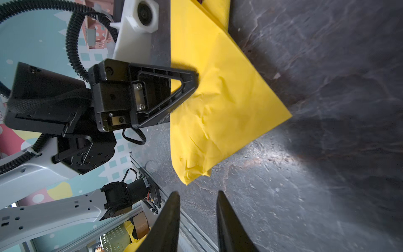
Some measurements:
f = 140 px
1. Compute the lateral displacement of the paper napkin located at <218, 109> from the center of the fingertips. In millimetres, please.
Right 17 mm.
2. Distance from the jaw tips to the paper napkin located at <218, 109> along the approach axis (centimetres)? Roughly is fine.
About 4 cm.
